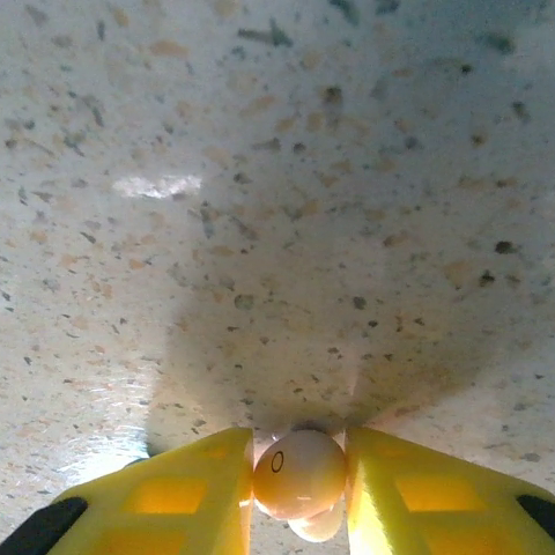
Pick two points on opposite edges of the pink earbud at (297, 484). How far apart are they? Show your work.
Real span ~ 1.7 cm
Opposite edges: (254, 483), (345, 487)
Span in pixels = sqrt((345 - 254)**2 + (487 - 483)**2) = 91 px
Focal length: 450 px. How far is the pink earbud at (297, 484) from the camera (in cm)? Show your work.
Depth = focal length * real span / span in pixels = 450 * 1.7 / 91 = 8.4 cm
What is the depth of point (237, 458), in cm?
7.6
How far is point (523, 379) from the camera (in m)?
0.07
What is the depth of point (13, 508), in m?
0.16
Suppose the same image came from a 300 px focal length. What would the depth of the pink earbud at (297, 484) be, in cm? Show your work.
Depth = focal length * real span / span in pixels = 300 * 1.7 / 91 = 5.6 cm
